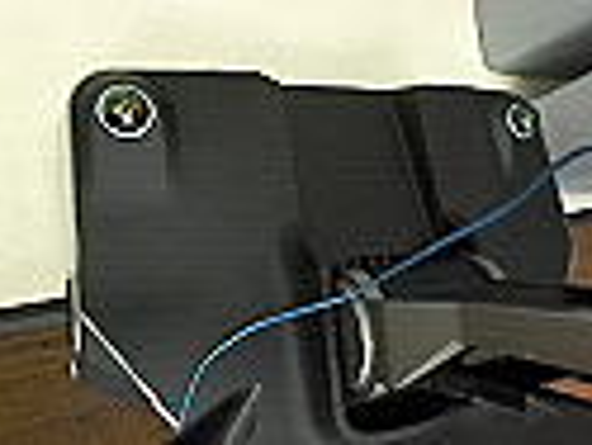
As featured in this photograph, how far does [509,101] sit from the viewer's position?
0.620m

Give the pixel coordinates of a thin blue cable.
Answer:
[419, 253]

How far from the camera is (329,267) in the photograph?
0.426 m

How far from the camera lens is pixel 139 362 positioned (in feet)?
1.305

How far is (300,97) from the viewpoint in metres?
0.560

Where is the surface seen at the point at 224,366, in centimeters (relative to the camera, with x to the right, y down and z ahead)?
(-6.7, 13.7, 41.1)

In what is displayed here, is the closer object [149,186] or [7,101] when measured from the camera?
[149,186]

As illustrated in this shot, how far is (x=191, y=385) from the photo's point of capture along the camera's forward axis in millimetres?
396

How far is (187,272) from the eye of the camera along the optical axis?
1.400 feet

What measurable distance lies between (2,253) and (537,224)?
76.7cm

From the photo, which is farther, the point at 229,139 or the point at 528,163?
the point at 528,163

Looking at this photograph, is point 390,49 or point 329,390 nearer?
point 329,390

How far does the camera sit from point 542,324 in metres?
0.234

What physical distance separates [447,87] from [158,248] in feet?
1.449

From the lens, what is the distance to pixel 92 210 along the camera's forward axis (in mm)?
418

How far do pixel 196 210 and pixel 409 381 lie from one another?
0.259 meters

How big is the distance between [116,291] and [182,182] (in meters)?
0.123

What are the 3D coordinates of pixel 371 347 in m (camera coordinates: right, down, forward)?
(0.066, 0.110, 0.373)
